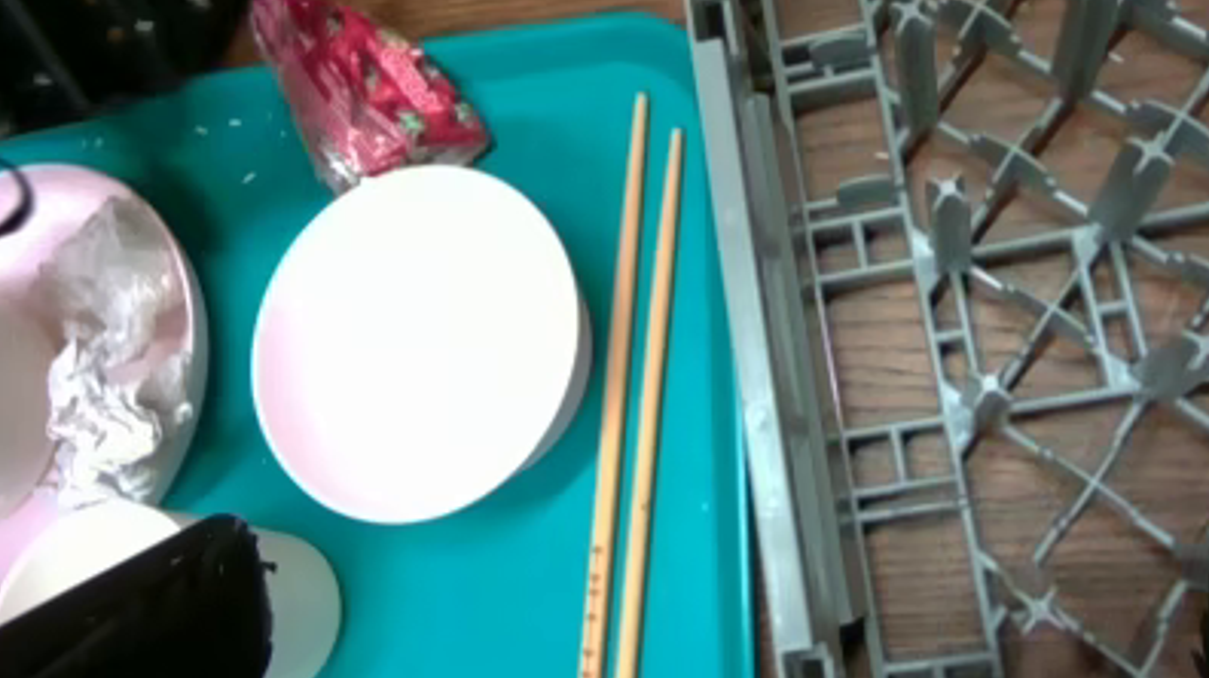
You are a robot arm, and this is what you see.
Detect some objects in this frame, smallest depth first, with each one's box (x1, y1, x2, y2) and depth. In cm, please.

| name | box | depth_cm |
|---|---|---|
| crumpled aluminum foil | [37, 199, 195, 507] | 36.8 |
| white bowl | [253, 165, 592, 522] | 37.0 |

